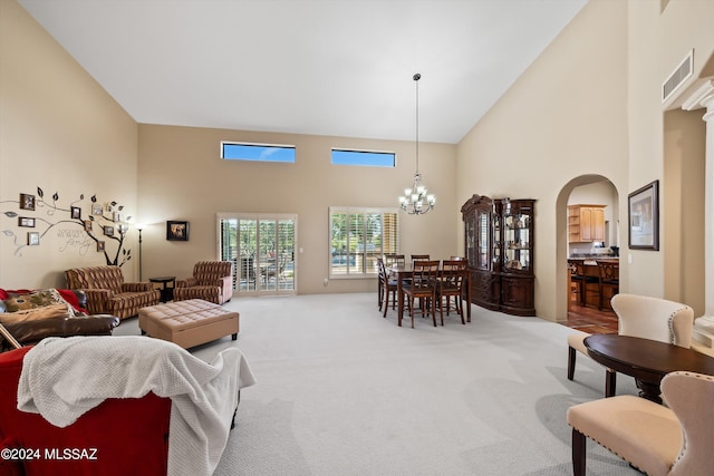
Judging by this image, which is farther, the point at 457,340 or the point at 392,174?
the point at 392,174

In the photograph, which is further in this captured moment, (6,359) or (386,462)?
(386,462)

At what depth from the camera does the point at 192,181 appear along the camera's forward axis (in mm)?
6934

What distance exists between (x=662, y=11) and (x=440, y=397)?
182 inches

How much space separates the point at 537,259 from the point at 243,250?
21.6ft

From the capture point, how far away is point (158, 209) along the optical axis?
22.3ft

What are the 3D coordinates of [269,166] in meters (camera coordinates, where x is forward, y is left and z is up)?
(7.27, 2.28, 1.86)

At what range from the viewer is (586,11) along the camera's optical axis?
4.38m

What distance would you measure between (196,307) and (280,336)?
1303mm

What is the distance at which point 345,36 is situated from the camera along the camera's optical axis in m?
4.64

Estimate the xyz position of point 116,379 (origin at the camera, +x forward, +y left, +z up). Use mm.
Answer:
(1224, 1053, -621)

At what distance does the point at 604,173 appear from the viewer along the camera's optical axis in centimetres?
411

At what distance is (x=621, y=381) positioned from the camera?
2.80 meters

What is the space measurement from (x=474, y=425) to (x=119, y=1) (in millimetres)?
6635

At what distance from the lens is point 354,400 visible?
2.48m

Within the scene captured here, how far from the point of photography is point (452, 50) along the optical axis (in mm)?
5000

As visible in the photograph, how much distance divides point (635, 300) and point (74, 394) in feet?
13.1

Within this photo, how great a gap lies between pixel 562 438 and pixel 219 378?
2.39 m

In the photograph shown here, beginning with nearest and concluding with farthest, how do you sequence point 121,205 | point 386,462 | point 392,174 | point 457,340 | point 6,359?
point 6,359, point 386,462, point 457,340, point 121,205, point 392,174

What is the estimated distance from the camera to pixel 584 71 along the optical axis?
439 cm

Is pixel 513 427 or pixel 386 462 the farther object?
pixel 513 427

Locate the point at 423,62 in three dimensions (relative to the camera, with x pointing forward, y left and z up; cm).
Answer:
(524, -125, 329)

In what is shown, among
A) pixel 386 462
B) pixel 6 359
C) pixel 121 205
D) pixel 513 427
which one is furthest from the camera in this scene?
pixel 121 205
